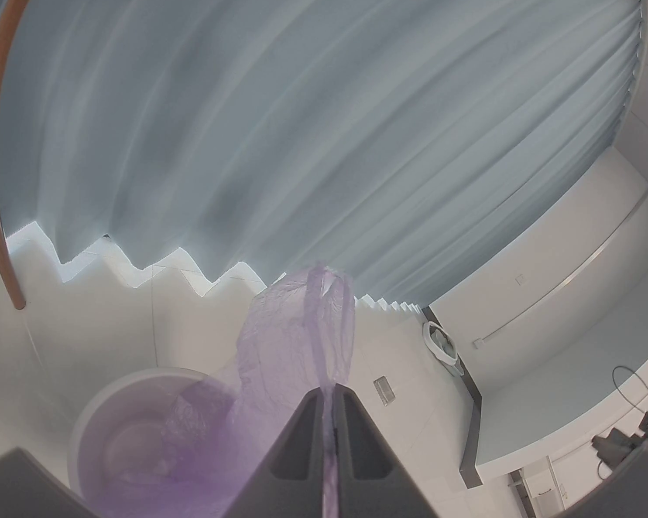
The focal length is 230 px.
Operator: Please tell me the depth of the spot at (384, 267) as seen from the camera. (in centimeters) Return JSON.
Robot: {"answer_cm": 102.3}
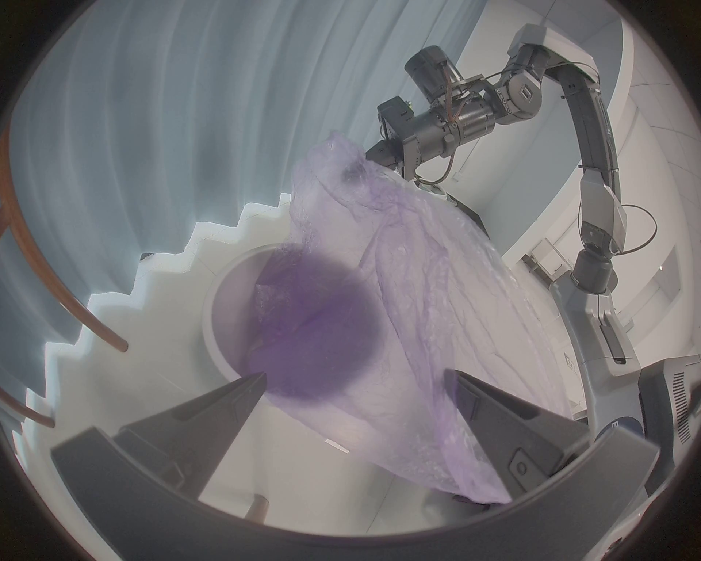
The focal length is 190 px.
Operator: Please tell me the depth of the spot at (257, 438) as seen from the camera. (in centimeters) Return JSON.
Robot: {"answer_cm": 26.8}
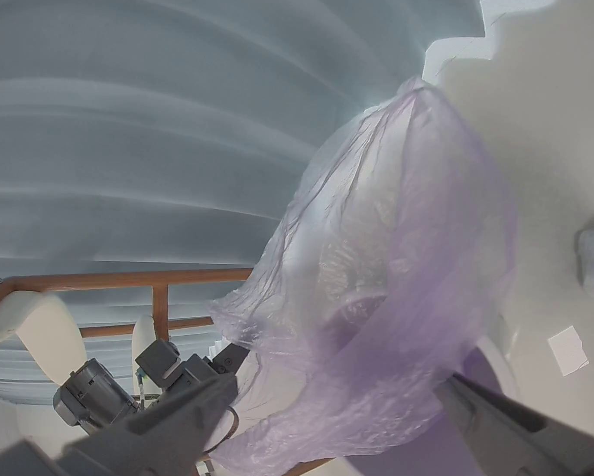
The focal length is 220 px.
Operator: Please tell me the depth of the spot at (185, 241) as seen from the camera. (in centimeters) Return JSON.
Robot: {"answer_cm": 57.4}
